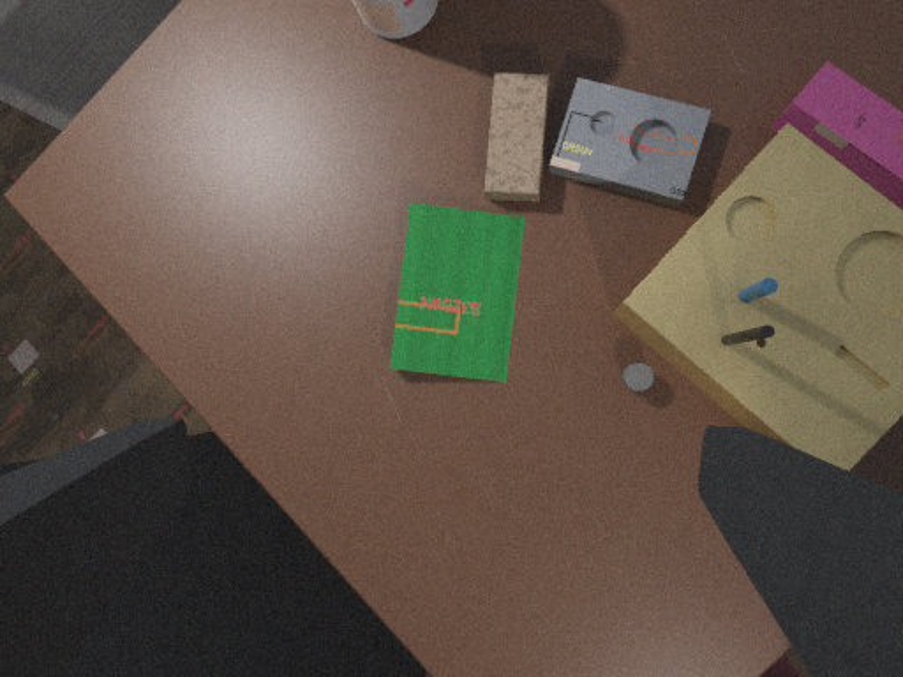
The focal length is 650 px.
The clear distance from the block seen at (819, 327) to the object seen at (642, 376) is 0.5 inches.
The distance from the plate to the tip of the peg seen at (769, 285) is 1.4 inches.
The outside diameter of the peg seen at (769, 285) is 0.3 inches.
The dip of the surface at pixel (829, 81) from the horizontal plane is 35°.
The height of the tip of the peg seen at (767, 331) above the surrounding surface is 2.4 inches.
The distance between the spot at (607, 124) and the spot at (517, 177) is 2.4 inches.
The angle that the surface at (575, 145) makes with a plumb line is 90°.
